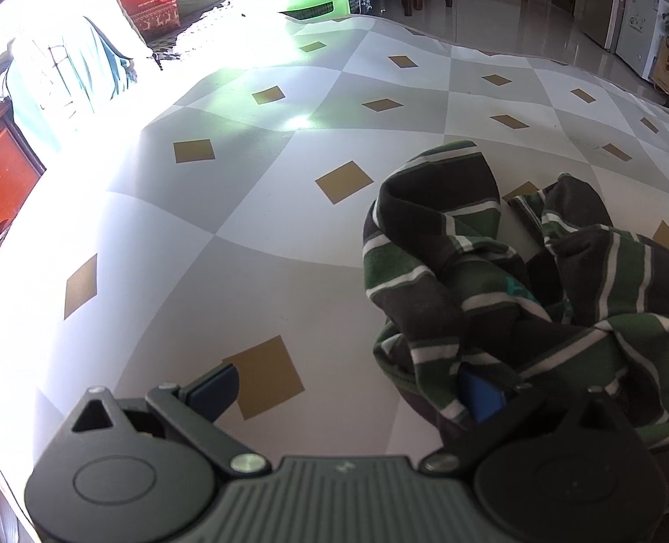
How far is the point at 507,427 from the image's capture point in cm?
6.7

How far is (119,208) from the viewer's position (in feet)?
0.82

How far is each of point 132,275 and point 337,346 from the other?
162 mm

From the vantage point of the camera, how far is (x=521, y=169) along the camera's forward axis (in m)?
0.27

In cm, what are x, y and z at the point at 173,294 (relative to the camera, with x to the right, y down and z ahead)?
(-11.6, 1.5, 21.6)

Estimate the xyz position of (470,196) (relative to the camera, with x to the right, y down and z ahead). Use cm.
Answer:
(8.7, -4.9, 19.4)

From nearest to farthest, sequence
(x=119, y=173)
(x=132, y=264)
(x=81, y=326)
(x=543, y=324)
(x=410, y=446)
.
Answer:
1. (x=543, y=324)
2. (x=410, y=446)
3. (x=81, y=326)
4. (x=132, y=264)
5. (x=119, y=173)

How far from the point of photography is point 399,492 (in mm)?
49

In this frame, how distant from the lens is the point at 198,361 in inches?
7.66

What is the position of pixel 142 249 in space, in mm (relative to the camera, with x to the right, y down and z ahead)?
(-153, -20, 229)

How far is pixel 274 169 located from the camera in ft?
1.05

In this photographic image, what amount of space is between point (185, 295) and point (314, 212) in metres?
0.13

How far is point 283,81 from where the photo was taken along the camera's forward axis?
454mm

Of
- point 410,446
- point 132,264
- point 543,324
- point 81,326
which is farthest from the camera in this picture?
point 132,264

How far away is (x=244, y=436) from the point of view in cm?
17.2

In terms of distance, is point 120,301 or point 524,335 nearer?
point 524,335

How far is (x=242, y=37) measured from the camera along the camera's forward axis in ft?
1.85

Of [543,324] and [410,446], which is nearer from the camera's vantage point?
[543,324]

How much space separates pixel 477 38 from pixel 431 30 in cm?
25.9

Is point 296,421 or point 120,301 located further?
point 120,301

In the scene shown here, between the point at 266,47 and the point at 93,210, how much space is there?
506 mm

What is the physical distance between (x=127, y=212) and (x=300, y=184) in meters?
0.16

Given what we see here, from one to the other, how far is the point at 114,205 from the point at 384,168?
256 millimetres
